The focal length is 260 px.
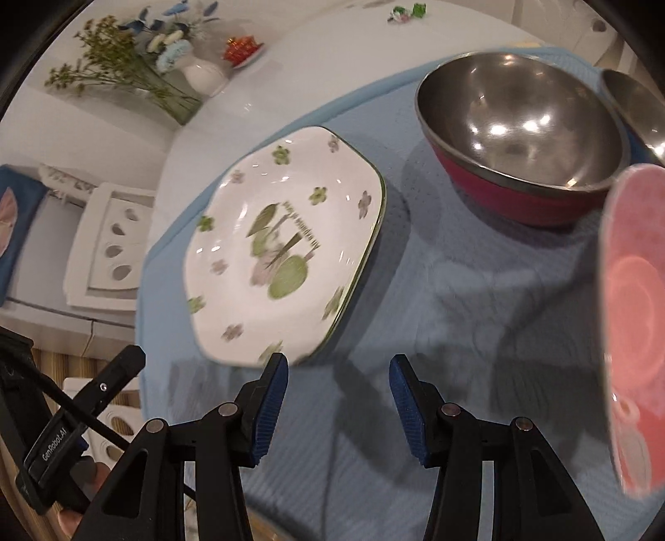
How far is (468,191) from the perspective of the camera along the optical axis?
10.9 centimetres

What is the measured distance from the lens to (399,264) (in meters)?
0.152

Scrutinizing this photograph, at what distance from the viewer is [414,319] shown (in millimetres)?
142

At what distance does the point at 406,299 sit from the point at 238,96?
0.524 meters

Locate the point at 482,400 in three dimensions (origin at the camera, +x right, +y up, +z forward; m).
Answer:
(0.080, -0.057, 0.114)

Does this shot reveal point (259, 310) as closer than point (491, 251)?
No

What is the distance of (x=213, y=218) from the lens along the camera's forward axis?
0.219 metres

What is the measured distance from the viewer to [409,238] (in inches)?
5.99

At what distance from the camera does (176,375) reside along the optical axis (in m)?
0.248

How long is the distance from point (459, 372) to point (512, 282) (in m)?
0.058

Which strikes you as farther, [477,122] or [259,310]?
[259,310]

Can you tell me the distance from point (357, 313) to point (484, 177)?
0.108 m

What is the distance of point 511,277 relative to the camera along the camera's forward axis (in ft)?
0.388

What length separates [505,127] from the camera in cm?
10.7

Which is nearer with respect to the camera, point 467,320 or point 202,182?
point 467,320

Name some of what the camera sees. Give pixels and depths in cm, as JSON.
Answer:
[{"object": "red-sided steel bowl", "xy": [519, 138], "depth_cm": 11.3}]

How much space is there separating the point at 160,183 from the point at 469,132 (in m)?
0.637

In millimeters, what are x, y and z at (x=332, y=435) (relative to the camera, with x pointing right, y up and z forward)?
(-2, -92, 150)
